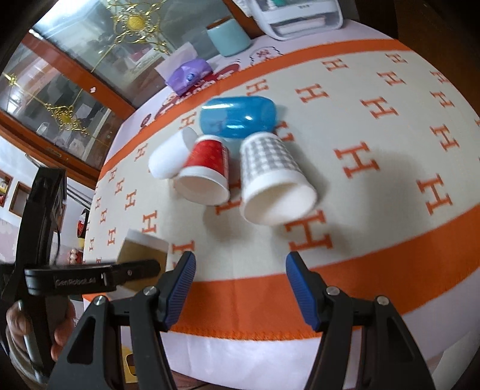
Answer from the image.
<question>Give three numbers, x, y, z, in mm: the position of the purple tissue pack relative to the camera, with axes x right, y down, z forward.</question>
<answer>(-131, -400, 415)</answer>
